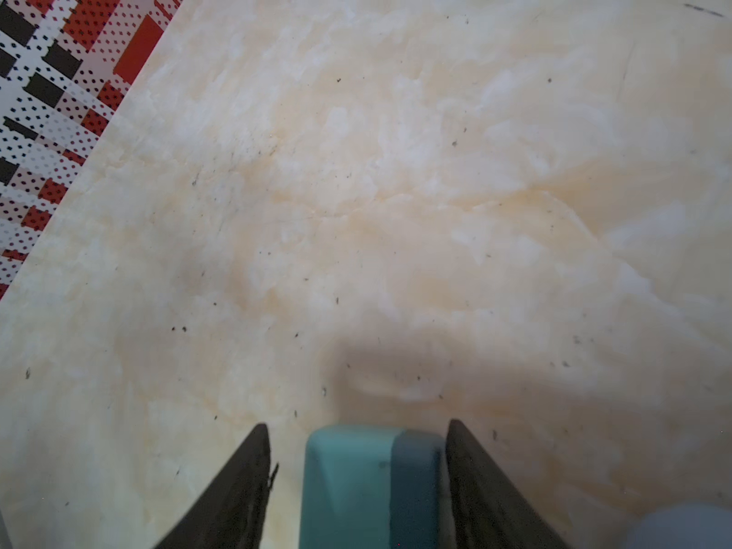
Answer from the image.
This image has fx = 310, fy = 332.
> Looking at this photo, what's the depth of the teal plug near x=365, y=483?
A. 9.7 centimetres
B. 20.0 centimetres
A.
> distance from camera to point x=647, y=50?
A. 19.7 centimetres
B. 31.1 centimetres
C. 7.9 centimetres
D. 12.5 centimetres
D.
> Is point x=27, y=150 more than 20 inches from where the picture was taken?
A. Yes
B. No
B.
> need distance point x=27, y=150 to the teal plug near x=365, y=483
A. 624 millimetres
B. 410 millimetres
B.
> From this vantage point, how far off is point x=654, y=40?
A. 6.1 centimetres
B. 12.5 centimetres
B.
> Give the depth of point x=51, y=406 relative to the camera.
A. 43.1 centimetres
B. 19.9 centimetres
B.
